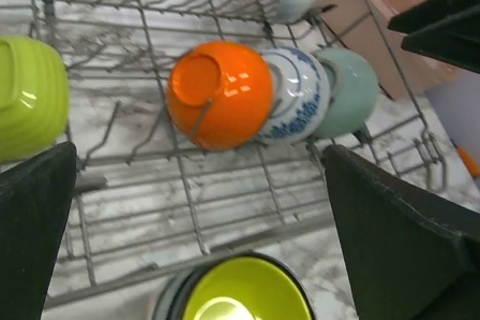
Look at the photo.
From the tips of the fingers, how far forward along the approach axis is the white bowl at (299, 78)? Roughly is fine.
Approximately 22cm.
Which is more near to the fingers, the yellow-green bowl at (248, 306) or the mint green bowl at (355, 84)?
It's the yellow-green bowl.
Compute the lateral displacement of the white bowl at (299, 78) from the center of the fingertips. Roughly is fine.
9cm right to line up with the white bowl at (299, 78).
